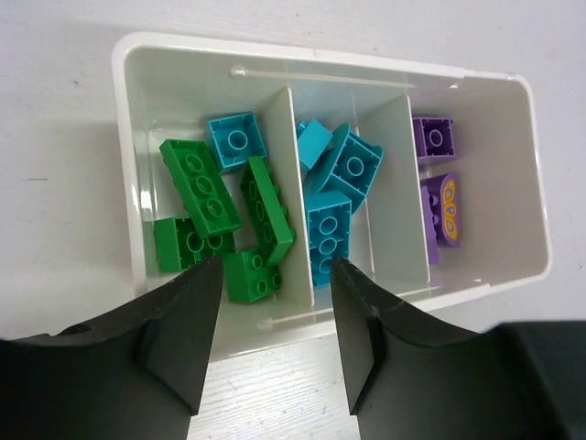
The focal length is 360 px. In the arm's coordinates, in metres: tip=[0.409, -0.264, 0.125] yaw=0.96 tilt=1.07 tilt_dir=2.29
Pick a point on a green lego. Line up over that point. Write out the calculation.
Green lego: pixel (208, 202)
Where the gripper would land: (238, 266)
Gap right in the image ≈ -0.019 m
Gap up in the image ≈ 0.038 m
Image right, in the arm's axes = (cos(yaw), sin(yaw)) = (cos(0.96), sin(0.96)) = (0.574, 0.819)
Image up, in the arm's axes = (-sin(yaw), cos(yaw)) = (-0.819, 0.574)
Move = gap right × image right + gap up × image up = -0.019 × (0.574, 0.819) + 0.038 × (-0.819, 0.574) = (-0.042, 0.006) m
Goal = tip + move = (0.409, -0.264) + (-0.042, 0.006) = (0.367, -0.258) m
Length of the move = √((-0.042)² + 0.006²) = 0.042 m
Lined up before moving (within 0.02 m)? 0.042 ≥ 0.02, so no
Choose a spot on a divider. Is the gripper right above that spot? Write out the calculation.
Divider: pixel (396, 213)
Where the gripper would land: (238, 266)
Gap right in the image ≈ 0.112 m
Gap up in the image ≈ 0.037 m
Image right, in the arm's axes = (cos(yaw), sin(yaw)) = (cos(0.96), sin(0.96)) = (0.574, 0.819)
Image up, in the arm's axes = (-sin(yaw), cos(yaw)) = (-0.819, 0.574)
Move = gap right × image right + gap up × image up = 0.112 × (0.574, 0.819) + 0.037 × (-0.819, 0.574) = (0.034, 0.113) m
Goal = tip + move = (0.409, -0.264) + (0.034, 0.113) = (0.443, -0.151) m
Length of the move = √(0.034² + 0.113²) = 0.118 m
Lined up (within 0.02 m)? 0.118 ≥ 0.02, so no
